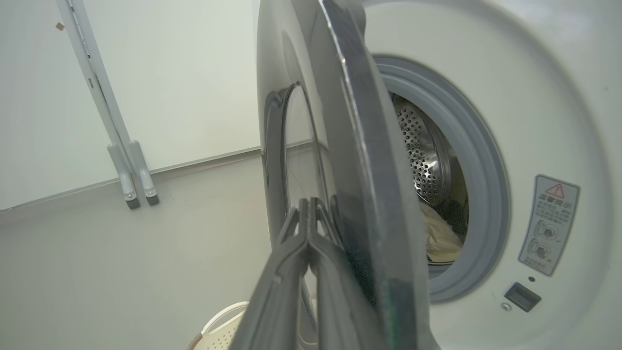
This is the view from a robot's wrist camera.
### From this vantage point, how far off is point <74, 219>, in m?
0.936 meters.

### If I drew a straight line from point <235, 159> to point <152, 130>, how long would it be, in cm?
46.5 centimeters.

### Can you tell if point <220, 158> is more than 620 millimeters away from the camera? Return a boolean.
True

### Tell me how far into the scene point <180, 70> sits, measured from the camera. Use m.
1.009 meters.

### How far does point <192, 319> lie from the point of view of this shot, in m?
0.642 meters.

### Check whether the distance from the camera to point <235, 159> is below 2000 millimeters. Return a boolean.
True

